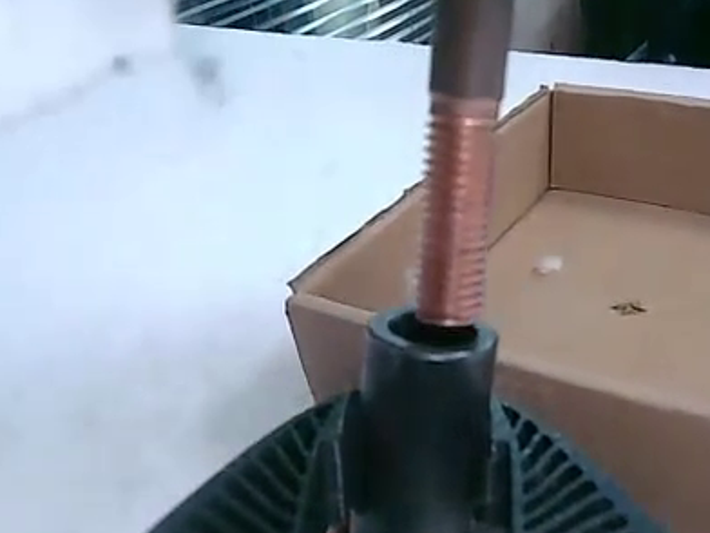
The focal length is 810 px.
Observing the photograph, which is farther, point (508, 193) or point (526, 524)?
point (508, 193)

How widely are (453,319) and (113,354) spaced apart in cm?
18.8

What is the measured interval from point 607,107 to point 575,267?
2.49 inches

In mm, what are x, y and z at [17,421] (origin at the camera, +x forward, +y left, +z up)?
(258, 100, -47)

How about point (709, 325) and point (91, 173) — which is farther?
point (91, 173)

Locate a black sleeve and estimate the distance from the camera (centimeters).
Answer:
(426,407), 11.7 centimeters

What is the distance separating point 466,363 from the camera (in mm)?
116

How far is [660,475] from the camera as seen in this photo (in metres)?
0.167

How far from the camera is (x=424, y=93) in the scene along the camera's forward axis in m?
0.458

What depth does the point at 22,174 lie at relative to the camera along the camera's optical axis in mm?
425

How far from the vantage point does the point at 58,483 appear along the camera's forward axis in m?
0.231

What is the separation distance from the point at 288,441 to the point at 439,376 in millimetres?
23

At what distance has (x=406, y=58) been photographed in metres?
0.513

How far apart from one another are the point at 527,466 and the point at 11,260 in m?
0.290

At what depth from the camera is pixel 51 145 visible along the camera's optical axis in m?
0.454

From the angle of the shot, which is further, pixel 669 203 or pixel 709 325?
pixel 669 203

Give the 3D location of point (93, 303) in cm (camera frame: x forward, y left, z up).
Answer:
(31.0, 9.4, -1.4)

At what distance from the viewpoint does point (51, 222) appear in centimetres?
37.5
